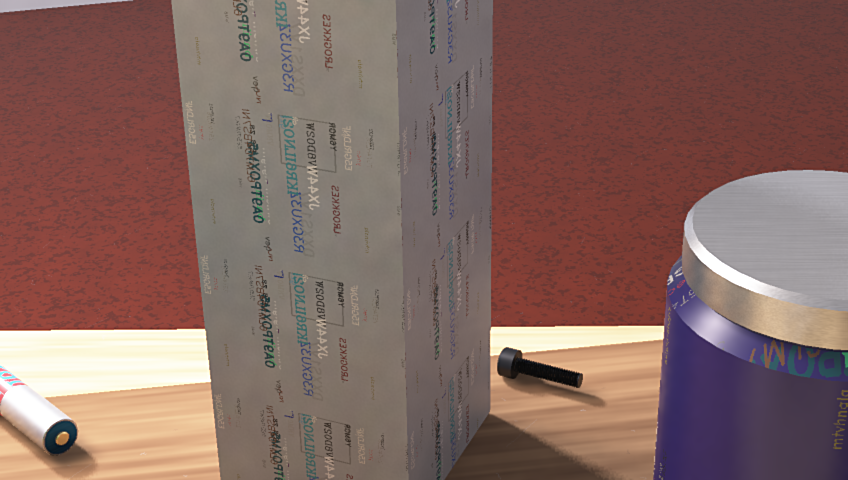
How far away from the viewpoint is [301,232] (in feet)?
1.411

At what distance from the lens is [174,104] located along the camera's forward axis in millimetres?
3074

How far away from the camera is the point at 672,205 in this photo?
8.558 feet

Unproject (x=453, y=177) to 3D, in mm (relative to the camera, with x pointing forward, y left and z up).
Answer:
(447, -9, 20)

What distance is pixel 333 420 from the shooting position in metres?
0.458

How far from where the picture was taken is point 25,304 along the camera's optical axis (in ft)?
7.644

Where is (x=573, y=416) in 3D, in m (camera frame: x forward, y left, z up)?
(0.524, -0.055, -0.064)

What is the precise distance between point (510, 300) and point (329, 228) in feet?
6.236

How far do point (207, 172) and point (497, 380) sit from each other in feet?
0.535

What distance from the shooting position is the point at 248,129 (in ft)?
1.381

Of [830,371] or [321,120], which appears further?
[321,120]

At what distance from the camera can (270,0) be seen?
0.398m

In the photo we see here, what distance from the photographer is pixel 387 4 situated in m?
0.384

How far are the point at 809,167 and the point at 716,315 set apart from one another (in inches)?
97.07

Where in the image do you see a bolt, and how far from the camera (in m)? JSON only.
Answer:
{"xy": [518, 365], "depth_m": 0.541}

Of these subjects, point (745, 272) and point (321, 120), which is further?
point (321, 120)

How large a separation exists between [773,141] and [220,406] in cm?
250.8

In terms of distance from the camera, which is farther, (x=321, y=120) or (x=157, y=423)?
(x=157, y=423)
